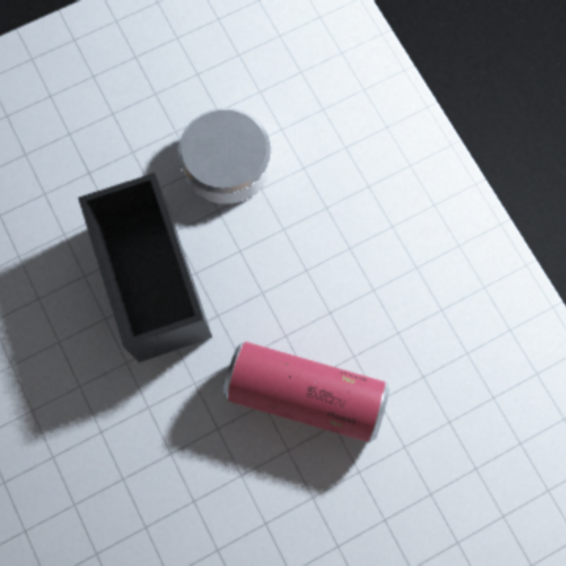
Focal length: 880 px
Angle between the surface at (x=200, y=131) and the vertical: 89°
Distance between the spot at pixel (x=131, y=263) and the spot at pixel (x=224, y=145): 136 mm
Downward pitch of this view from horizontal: 74°
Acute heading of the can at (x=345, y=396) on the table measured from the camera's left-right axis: 17°
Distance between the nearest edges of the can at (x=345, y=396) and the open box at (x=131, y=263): 29 mm
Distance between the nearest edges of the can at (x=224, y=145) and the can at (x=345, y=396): 137 mm
